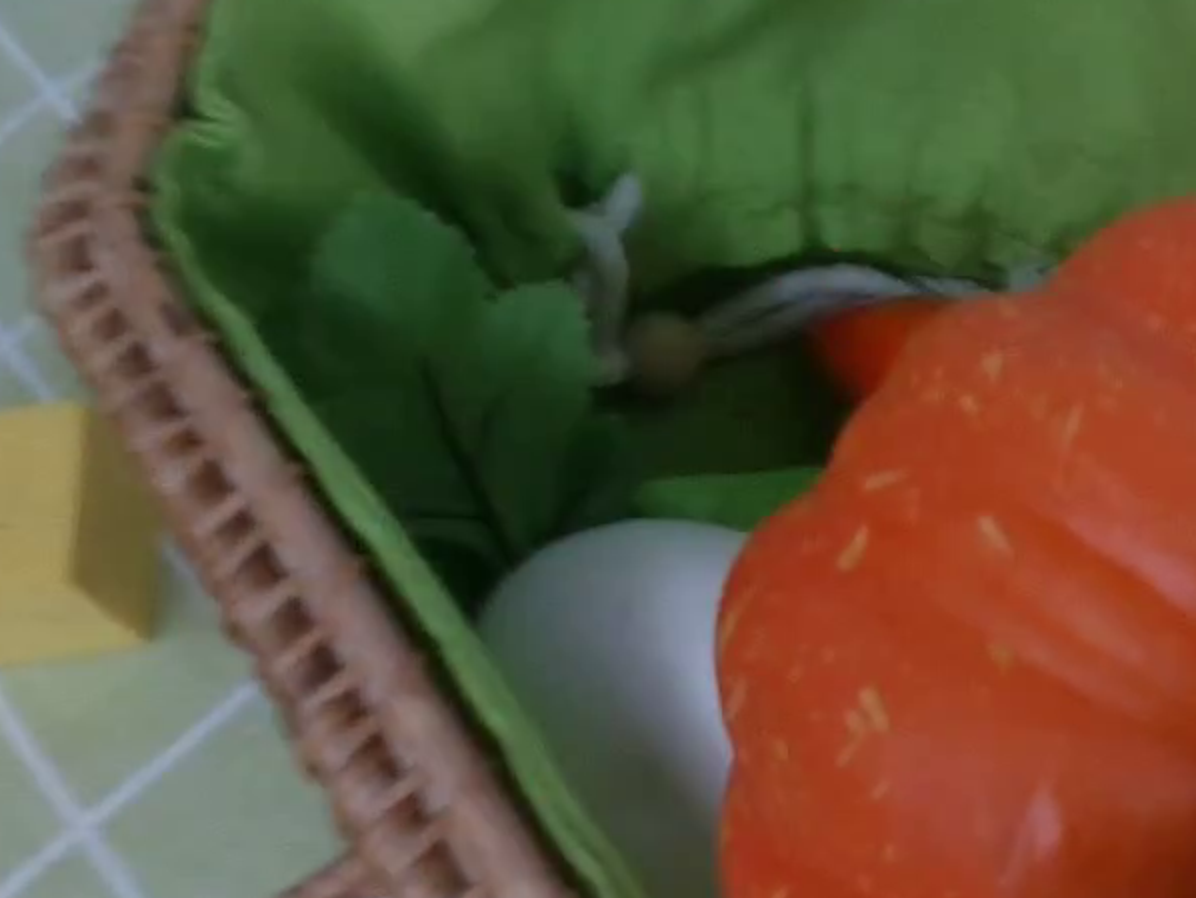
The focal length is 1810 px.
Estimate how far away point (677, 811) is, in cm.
22.2
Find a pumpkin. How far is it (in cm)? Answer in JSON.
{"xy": [1021, 599], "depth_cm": 11.1}
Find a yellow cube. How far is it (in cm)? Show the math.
Location: (17, 549)
Opposite edges: (17, 409), (17, 663)
Span in pixels = 663 - 409 = 254 px
Actual span ≈ 4.8 cm
Depth = focal length × actual span / span in pixels = 1810 × 4.8 / 254 = 34.2 cm
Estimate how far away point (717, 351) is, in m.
0.33
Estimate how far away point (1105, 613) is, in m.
0.11
